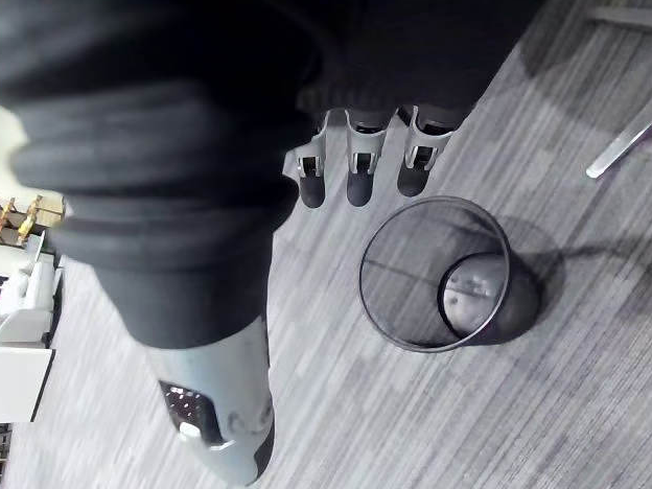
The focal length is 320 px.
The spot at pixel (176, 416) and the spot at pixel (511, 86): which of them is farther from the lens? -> spot at pixel (511, 86)
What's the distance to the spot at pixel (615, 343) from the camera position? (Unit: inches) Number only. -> 18.1
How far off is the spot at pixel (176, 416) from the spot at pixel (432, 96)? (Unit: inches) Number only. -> 3.6
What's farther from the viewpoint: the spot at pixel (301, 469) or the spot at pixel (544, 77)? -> spot at pixel (301, 469)
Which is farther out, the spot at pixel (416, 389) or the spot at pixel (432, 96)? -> spot at pixel (416, 389)
